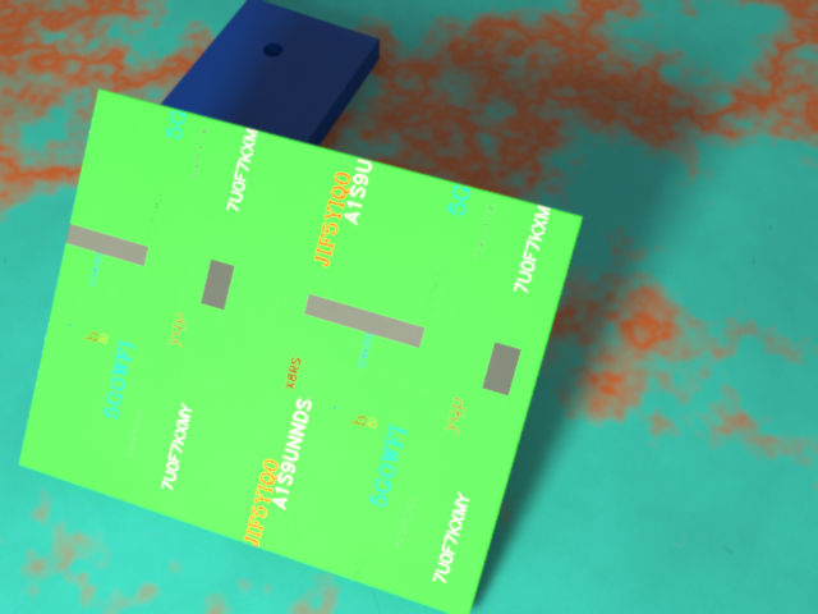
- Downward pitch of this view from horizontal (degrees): 58
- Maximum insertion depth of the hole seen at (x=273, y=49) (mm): 6
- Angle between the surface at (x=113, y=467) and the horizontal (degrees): 39
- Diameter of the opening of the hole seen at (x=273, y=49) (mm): 9
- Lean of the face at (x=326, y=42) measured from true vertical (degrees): 90
